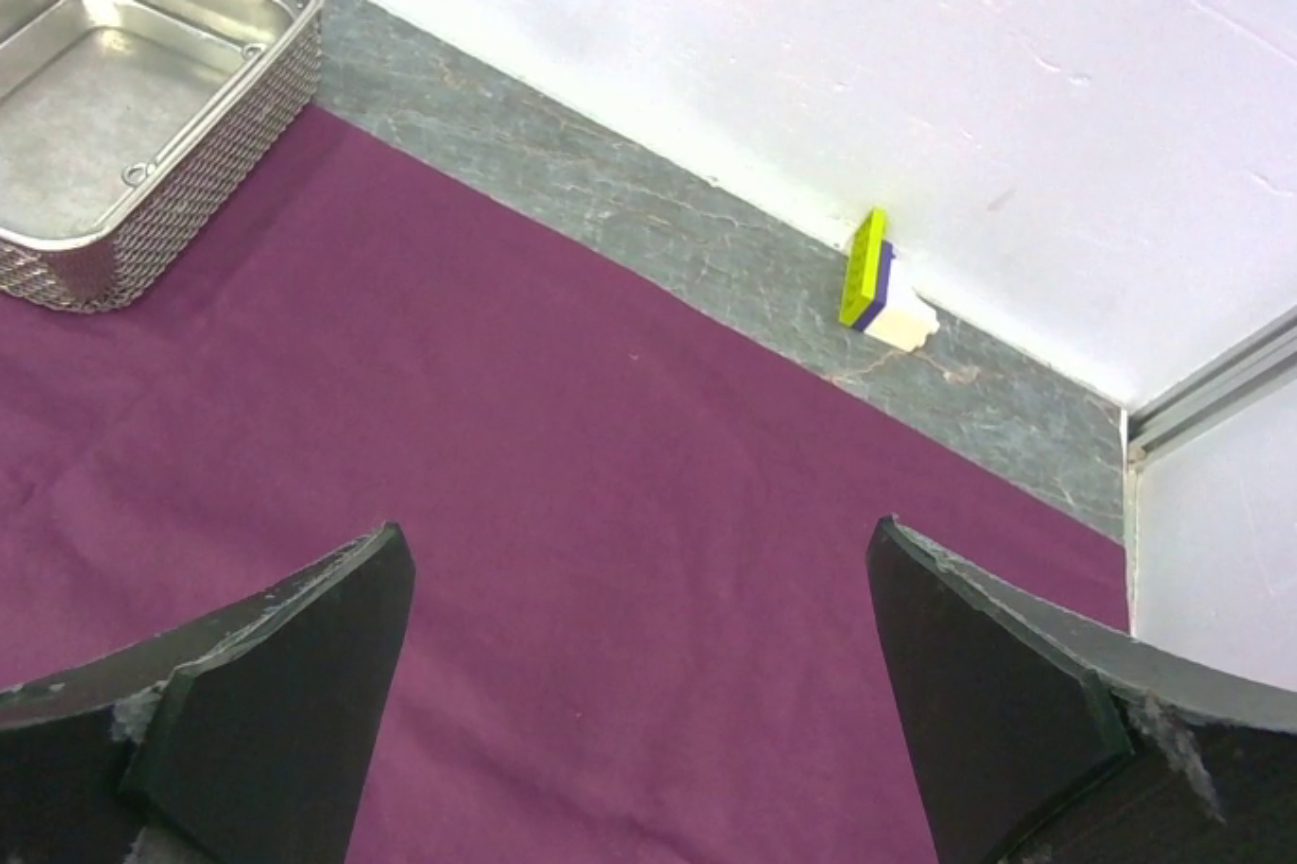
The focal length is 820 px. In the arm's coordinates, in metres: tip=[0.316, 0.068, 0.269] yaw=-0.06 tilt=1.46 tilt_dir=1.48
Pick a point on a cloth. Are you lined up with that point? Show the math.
Cloth: pixel (386, 362)
Spot straight below the gripper: (469, 788)
Gap right in the image ≈ -0.070 m
Gap up in the image ≈ 0.215 m
Image right, in the arm's axes = (cos(yaw), sin(yaw)) = (cos(-0.06), sin(-0.06)) = (0.998, -0.060)
Image up, in the arm's axes = (-sin(yaw), cos(yaw)) = (0.060, 0.998)
Move = gap right × image right + gap up × image up = -0.070 × (0.998, -0.060) + 0.215 × (0.060, 0.998) = (-0.057, 0.219) m
Target = tip + move = (0.316, 0.068) + (-0.057, 0.219) = (0.259, 0.287) m
Length of the move = √((-0.057)² + 0.219²) = 0.226 m
Lined up (within 0.02 m)? 0.226 ≥ 0.02, so no
